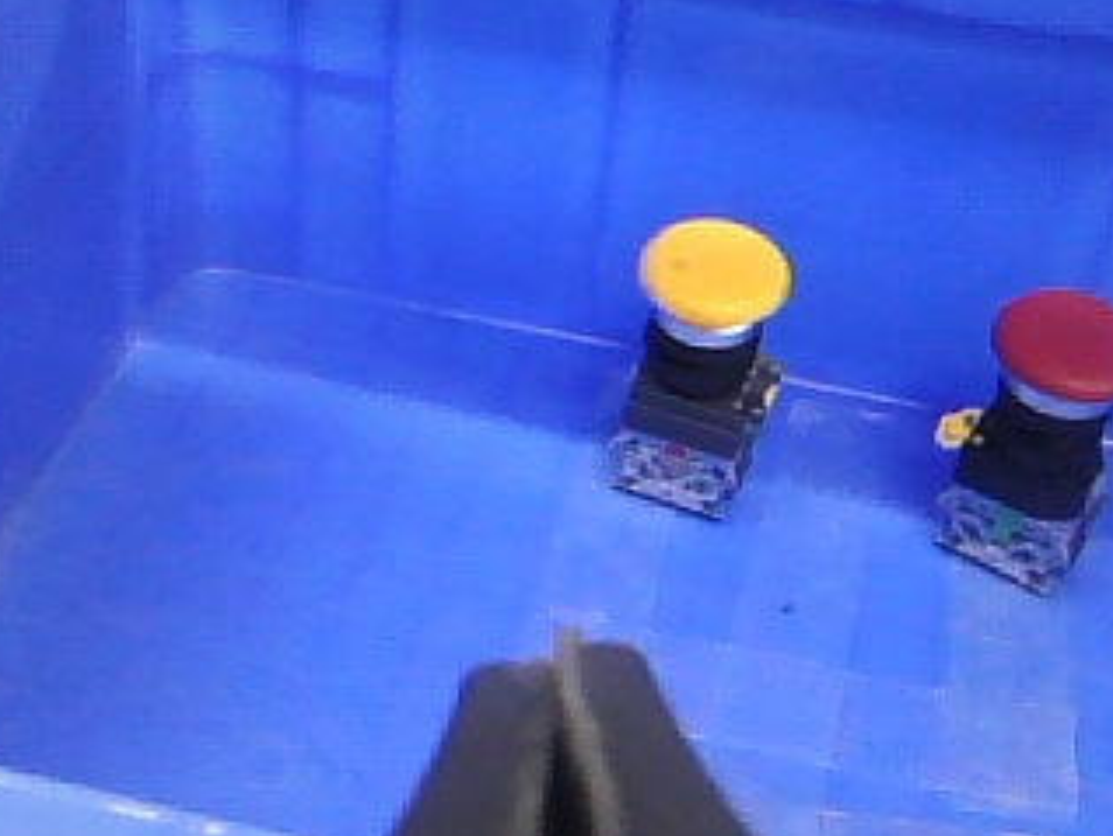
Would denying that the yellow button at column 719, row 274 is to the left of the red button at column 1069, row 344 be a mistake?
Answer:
Yes
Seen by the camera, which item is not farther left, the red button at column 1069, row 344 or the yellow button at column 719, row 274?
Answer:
The red button
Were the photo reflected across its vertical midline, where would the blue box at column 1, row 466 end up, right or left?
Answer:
Right
